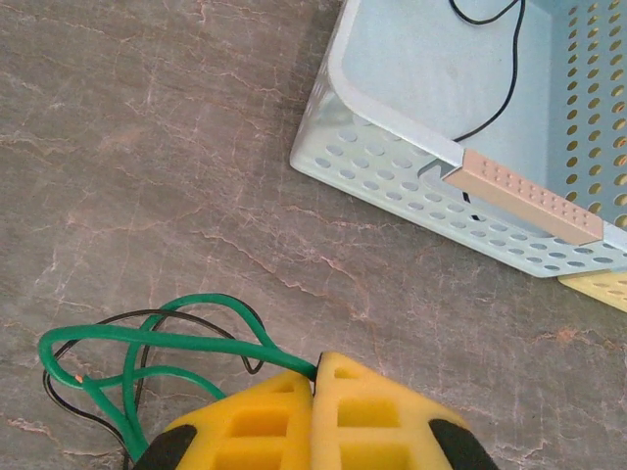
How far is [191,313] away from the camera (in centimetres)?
18.2

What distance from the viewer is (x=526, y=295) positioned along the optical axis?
0.26 m

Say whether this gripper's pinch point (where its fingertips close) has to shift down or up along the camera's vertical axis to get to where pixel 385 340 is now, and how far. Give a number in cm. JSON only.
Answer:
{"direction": "down", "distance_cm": 2.3}

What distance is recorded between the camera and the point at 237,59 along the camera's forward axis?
0.23 meters

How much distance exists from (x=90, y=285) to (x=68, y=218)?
0.03 metres

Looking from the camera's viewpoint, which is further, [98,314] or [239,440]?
[98,314]

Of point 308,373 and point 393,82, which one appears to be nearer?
point 308,373

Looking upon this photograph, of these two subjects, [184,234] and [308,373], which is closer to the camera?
[308,373]

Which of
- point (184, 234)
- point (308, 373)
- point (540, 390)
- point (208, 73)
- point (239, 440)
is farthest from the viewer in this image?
point (540, 390)

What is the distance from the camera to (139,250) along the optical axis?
0.594ft

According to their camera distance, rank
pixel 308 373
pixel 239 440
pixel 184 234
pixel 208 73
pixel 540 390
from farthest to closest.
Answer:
pixel 540 390 → pixel 208 73 → pixel 184 234 → pixel 308 373 → pixel 239 440

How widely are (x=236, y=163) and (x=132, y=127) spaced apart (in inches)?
2.16

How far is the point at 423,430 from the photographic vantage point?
0.06 metres

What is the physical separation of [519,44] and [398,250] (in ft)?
0.77

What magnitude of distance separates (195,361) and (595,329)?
27.7cm

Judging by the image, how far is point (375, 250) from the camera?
0.23m

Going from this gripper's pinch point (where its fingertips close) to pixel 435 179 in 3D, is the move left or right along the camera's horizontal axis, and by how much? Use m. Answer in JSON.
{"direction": "right", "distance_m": 0.064}

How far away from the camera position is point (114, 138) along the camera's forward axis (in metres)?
0.19

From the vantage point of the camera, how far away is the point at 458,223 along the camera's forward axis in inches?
8.66

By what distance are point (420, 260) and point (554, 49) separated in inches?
10.04

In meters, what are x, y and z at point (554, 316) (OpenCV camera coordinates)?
(0.171, 0.056, 0.265)

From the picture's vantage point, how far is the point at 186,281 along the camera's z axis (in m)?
0.18

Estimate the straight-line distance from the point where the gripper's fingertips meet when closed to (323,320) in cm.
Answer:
11.2

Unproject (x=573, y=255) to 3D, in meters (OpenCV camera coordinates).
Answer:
(0.148, 0.011, 0.213)

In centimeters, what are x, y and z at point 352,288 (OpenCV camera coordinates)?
(2.4, 2.9, 21.5)

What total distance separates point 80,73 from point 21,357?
138 millimetres

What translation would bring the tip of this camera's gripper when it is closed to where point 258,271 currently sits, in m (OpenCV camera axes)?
(-0.027, -0.016, 0.105)
